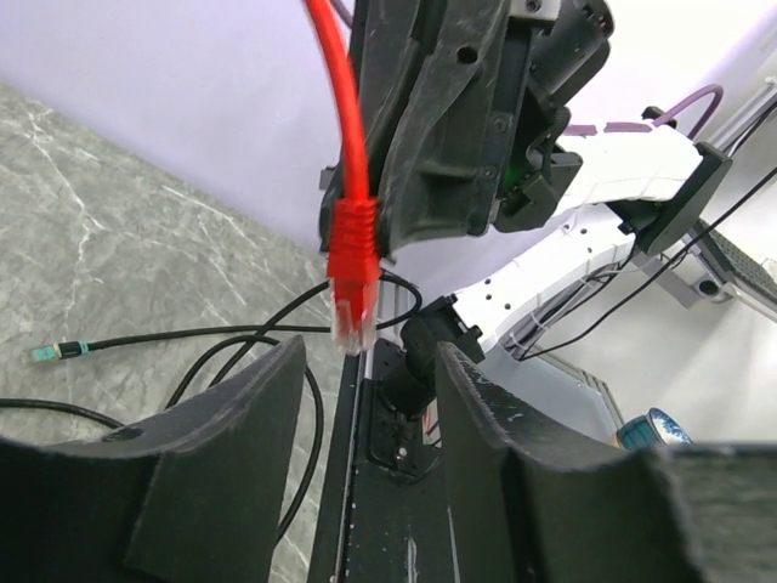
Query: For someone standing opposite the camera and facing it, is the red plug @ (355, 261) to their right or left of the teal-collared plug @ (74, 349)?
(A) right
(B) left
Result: (B)
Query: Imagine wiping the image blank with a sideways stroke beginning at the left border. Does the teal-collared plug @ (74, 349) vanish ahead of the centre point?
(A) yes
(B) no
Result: (A)
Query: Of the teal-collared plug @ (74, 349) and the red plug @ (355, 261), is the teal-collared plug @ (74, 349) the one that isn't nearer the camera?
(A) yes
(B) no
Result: (A)
